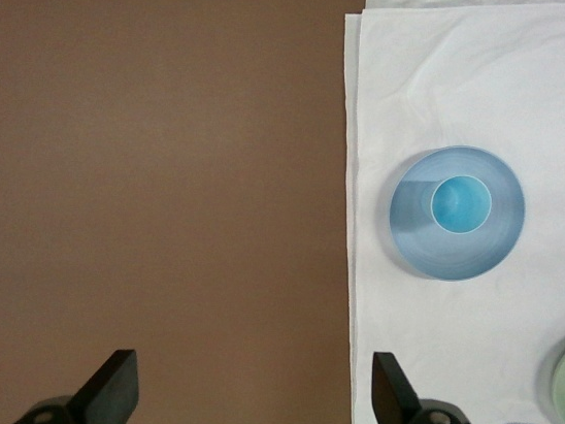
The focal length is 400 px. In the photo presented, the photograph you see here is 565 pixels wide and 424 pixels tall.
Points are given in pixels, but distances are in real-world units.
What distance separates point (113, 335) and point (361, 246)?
0.42 m

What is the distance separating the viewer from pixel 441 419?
0.10 m

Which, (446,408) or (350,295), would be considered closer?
(446,408)

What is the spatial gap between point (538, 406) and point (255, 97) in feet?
2.17

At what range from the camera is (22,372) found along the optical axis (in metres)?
0.65

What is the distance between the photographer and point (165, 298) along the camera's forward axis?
631 mm

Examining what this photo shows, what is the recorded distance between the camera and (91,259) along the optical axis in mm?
626

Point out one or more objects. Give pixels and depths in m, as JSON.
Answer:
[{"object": "blue plate", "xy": [416, 245], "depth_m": 0.597}, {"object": "blue cup", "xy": [461, 204], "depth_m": 0.584}]

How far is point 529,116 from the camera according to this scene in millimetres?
580

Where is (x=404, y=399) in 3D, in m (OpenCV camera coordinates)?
(0.036, 0.055, 0.115)

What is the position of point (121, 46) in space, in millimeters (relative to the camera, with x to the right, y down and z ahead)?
(-236, -241, 586)

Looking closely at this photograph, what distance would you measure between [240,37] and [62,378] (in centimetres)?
61.5

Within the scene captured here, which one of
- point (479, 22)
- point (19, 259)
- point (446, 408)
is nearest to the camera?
point (446, 408)

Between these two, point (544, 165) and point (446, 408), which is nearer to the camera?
point (446, 408)

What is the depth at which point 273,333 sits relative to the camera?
632mm

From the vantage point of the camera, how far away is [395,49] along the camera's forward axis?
0.57 m

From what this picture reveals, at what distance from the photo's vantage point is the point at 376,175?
596 mm

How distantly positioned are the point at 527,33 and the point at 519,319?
42.2 cm
